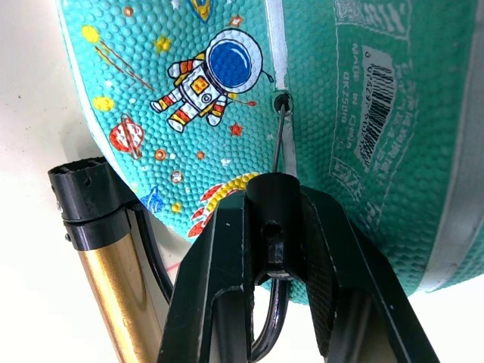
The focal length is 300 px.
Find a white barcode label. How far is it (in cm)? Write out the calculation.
Location: (379, 72)
Endpoints: (373, 154), (380, 51)
Size in pixels = sqrt((380 - 373)^2 + (154 - 51)^2) = 103 px
Physical size: about 2.5 cm
Distance = focal length * physical size / size in pixels = 300 * 2.5 / 103 = 7.3 cm
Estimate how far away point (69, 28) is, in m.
0.078
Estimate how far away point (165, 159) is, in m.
0.105
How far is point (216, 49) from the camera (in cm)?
10.0
